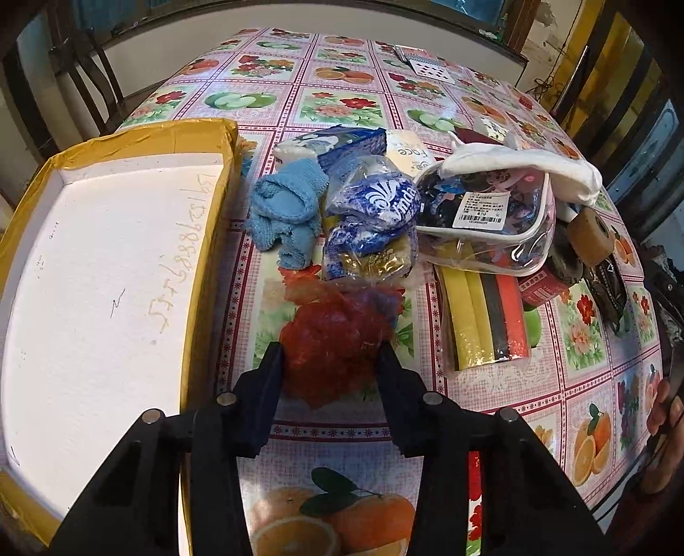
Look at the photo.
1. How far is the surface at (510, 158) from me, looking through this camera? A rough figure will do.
0.11 m.
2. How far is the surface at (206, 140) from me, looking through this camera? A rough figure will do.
0.18 m.
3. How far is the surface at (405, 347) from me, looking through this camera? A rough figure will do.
0.15 m.
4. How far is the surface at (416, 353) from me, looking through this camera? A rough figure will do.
0.15 m.
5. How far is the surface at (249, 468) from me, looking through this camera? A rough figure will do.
0.11 m.
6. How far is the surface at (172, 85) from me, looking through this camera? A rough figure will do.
0.25 m.
